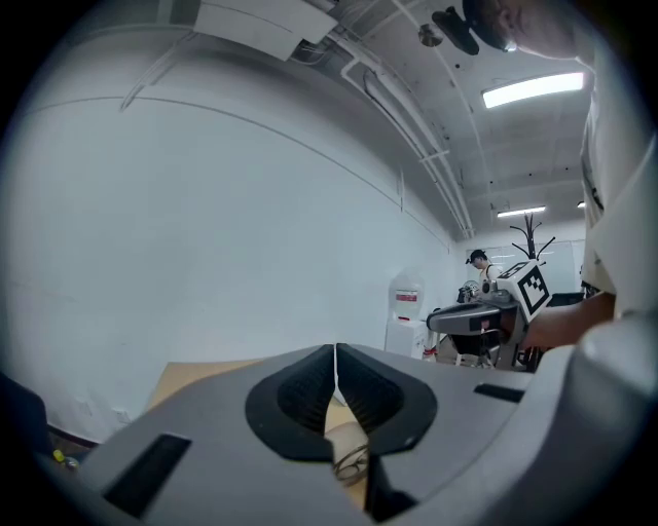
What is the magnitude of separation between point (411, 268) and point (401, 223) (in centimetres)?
59.8

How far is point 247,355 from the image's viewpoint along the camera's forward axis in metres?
0.668

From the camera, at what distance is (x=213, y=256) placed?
2.029 ft

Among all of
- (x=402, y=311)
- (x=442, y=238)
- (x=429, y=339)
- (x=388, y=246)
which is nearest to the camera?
(x=402, y=311)

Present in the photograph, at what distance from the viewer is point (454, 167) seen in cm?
186.0

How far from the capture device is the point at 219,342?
597mm

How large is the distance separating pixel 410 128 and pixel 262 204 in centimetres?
167.4

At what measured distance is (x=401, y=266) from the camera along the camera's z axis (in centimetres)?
163.7

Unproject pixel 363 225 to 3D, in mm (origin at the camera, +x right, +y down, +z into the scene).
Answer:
(272, -310, 1269)

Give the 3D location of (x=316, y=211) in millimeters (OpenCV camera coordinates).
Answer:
(-98, -337, 986)

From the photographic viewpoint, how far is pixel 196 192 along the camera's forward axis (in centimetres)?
56.6

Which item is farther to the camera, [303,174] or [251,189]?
[303,174]

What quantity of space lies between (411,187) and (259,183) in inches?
85.46

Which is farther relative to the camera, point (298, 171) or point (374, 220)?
point (374, 220)

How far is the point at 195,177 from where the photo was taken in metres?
0.558

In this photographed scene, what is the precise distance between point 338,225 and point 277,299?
653mm

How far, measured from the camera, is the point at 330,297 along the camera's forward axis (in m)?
1.015
